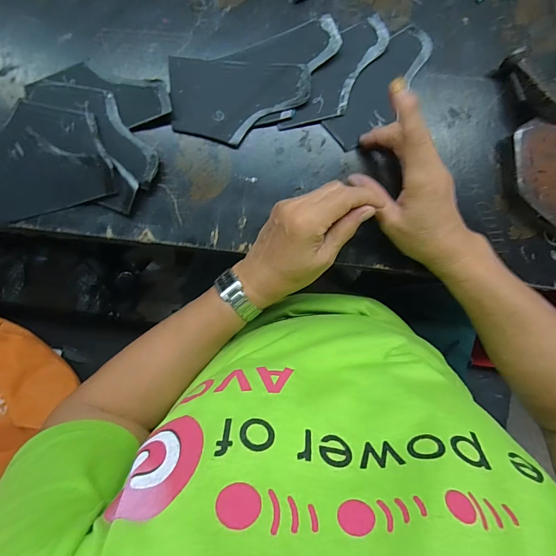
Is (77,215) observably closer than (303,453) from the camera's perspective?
No

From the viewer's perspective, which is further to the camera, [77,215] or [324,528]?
[77,215]

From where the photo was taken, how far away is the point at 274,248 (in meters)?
0.302

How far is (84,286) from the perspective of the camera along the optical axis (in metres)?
1.049

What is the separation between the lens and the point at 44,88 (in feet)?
1.065

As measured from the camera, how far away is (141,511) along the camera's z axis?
0.551 feet

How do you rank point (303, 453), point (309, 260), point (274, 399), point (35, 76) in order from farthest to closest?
1. point (35, 76)
2. point (309, 260)
3. point (274, 399)
4. point (303, 453)

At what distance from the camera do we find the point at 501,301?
30.1 cm

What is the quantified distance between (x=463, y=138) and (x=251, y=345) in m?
0.305

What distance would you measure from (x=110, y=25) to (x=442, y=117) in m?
0.353

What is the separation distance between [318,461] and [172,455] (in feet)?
0.273

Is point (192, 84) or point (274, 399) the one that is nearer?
point (274, 399)

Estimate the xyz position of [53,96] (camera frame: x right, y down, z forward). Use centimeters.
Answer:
(-21.6, -17.6, 32.4)

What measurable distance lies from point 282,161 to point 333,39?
0.417 ft

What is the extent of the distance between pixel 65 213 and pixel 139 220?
0.073 m

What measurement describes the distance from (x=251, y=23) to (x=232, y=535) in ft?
1.374

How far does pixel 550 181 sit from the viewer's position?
1.105 ft

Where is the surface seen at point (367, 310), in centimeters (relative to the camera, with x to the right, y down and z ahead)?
(10.0, 3.6, 38.1)

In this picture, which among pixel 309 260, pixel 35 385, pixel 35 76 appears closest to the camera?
pixel 309 260

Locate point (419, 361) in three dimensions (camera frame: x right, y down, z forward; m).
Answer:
(0.113, 0.066, 0.275)

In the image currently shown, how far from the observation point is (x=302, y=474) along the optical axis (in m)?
0.193

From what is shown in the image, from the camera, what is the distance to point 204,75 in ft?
1.100

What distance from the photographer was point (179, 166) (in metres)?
0.340
